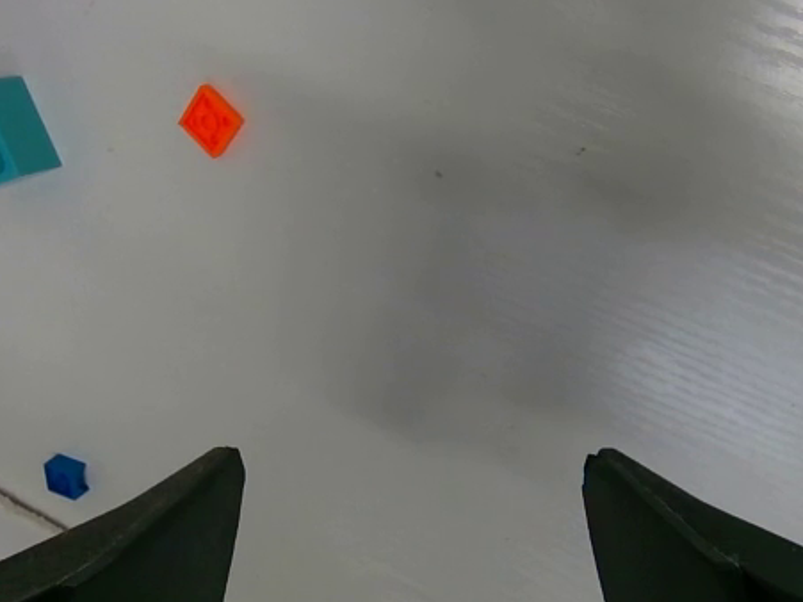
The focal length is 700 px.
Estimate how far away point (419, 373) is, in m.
0.235
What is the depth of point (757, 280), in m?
0.187
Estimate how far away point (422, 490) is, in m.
0.256
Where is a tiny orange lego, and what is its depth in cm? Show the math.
Location: (210, 120)
Endpoints: (191, 101), (230, 140)
Apparent size = √((230 - 191)² + (140 - 101)²) = 55 px
True size ≈ 1.7 cm
Distance = focal length · true size / apparent size = 700 · 1.7 / 55 = 21.6 cm
